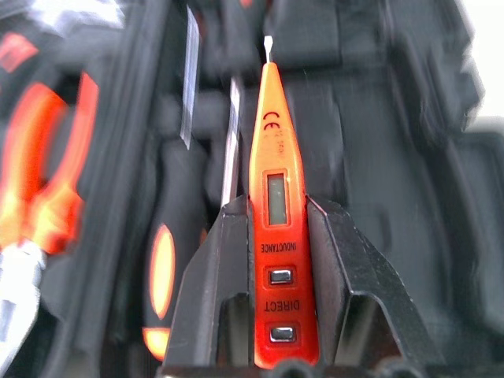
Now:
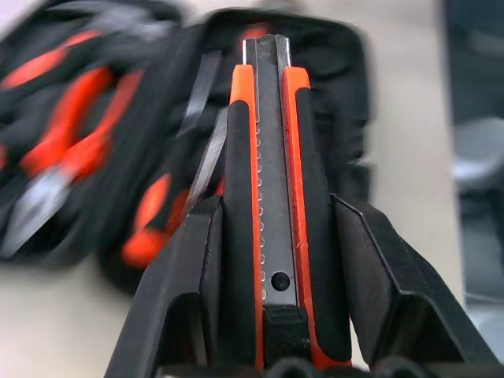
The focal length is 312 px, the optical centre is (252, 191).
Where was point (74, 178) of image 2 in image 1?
[47, 259]
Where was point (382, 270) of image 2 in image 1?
on the gripper
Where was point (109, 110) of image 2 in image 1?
[72, 140]
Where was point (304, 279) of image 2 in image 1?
moved
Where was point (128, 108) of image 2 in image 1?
[96, 129]
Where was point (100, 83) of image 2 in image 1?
[52, 104]
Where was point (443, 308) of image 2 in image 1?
on the gripper
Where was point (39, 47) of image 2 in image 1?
out of view
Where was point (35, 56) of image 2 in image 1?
out of view
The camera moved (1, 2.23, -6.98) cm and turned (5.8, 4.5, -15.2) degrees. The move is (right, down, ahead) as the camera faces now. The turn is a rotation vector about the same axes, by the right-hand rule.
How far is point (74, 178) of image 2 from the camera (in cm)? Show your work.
Same point in image 1: (47, 259)
Lens distortion: small
Without the rotation = (47, 259) rotated by (-5.8, -4.5, 15.2) degrees = (-11, 233)
Disparity in x = -11 - 74 = -85 px
Pixels from centre = -11 - 252 = -263 px
Depth = (focal length × move right - pixels from centre × move ahead) / disparity = (312 × 1 - (-263) × (-6.98)) / (-85) = (312 - 1835.74) / (-85) = -1523.74 / (-85) = 17.9 cm
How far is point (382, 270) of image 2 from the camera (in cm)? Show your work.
Same point in image 1: it moves with the camera, so can't triangulate
Depth by eye ≈ 6.0 cm
